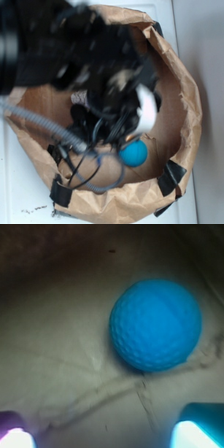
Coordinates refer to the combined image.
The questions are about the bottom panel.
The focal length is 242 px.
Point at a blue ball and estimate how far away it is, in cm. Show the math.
Location: (155, 324)
Opposite edges: (122, 359), (189, 292)
Span in pixels = √((189 - 122)² + (359 - 292)²) = 95 px
True span ≈ 4.4 cm
Distance from the camera = focal length · true span / span in pixels = 242 · 4.4 / 95 = 11.2 cm
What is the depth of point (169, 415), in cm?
12.2
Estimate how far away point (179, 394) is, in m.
0.12
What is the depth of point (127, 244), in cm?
13.9
